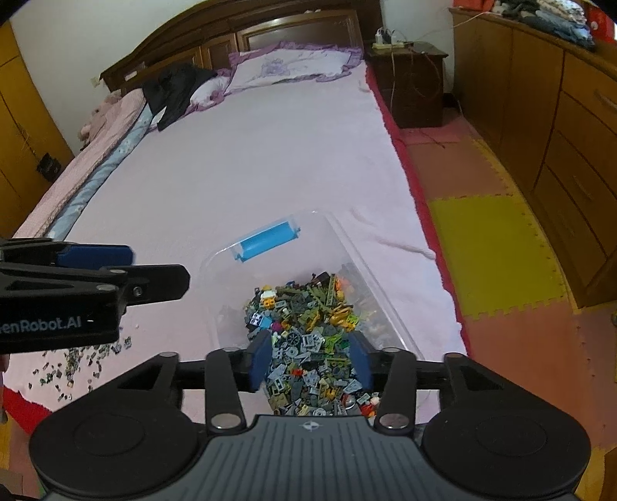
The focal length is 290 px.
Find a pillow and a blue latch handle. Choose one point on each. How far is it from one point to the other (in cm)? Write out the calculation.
Pillow: pixel (285, 61), depth ≈ 135.3 cm
Blue latch handle: pixel (281, 234), depth ≈ 41.3 cm
Gap across the image ≈ 116.2 cm
Depth gap = 135.3 − 41.3 = 94.0 cm
Total distance = √(gap across the image² + depth gap²) = √(116.2² + 94.0²) = 149.5 cm
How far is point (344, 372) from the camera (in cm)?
35.1
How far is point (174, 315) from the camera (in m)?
0.489
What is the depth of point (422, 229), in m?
0.525
